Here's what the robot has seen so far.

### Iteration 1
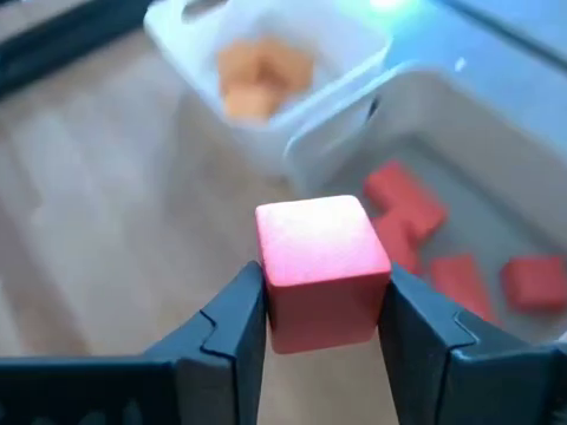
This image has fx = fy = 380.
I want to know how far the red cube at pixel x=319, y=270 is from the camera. roughly 9.1 centimetres

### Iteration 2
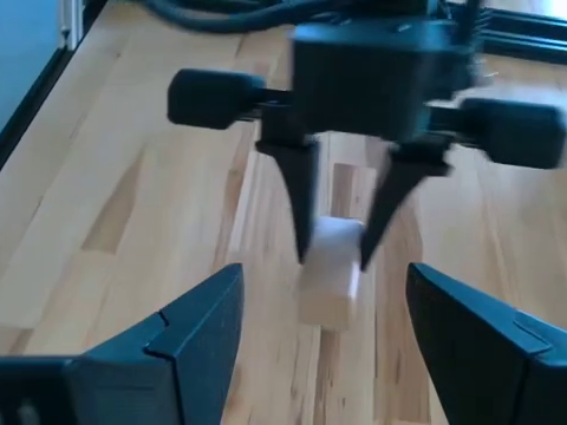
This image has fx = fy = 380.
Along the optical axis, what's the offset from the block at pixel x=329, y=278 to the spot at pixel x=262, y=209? roughly 15.1 centimetres
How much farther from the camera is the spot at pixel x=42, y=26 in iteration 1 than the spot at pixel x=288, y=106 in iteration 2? 27.5 centimetres

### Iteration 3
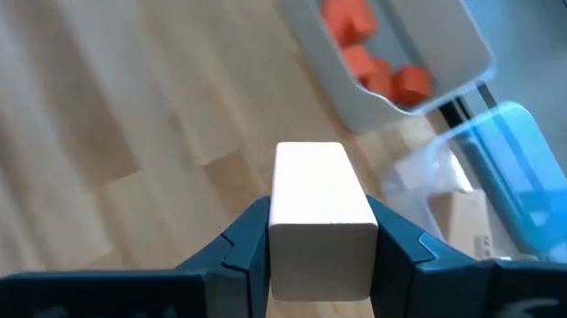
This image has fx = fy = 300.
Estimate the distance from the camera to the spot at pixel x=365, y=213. roughly 8.3 centimetres
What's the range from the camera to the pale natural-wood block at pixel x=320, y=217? roughly 8.1 centimetres
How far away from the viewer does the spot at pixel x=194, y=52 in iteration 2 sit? roughly 47.1 centimetres
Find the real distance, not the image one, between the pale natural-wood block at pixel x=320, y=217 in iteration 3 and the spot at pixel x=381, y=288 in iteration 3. roughly 2.4 centimetres

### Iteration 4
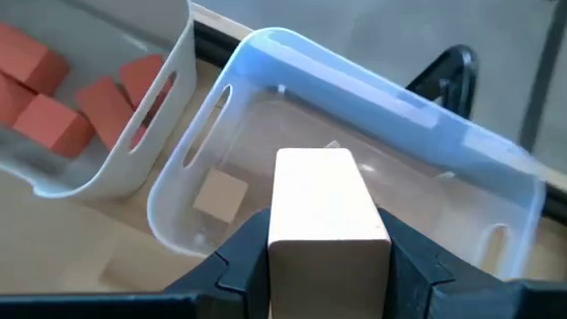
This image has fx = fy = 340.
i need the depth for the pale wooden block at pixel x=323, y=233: roughly 8.0 centimetres
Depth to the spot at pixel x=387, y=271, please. roughly 8.1 centimetres
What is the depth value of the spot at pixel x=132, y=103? roughly 25.0 centimetres
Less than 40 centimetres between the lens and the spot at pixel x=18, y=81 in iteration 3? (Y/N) Y
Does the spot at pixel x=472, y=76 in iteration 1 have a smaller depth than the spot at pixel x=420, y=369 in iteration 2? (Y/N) N
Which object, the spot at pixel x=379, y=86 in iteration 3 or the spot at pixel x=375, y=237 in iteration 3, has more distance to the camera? the spot at pixel x=379, y=86 in iteration 3
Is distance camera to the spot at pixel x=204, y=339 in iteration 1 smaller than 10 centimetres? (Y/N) Y
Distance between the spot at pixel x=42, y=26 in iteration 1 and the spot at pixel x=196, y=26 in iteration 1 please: roughly 22.2 centimetres
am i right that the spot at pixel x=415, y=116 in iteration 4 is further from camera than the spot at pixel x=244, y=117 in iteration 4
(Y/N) N
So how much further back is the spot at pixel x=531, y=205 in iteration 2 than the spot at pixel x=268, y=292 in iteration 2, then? roughly 6.6 centimetres
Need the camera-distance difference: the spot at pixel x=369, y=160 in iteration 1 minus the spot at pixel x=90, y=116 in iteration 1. roughly -7.6 centimetres
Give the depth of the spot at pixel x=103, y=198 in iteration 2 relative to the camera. roughly 35.8 centimetres
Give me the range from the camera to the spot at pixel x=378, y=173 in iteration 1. roughly 29.9 centimetres
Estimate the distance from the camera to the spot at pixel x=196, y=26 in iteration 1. roughly 39.1 centimetres
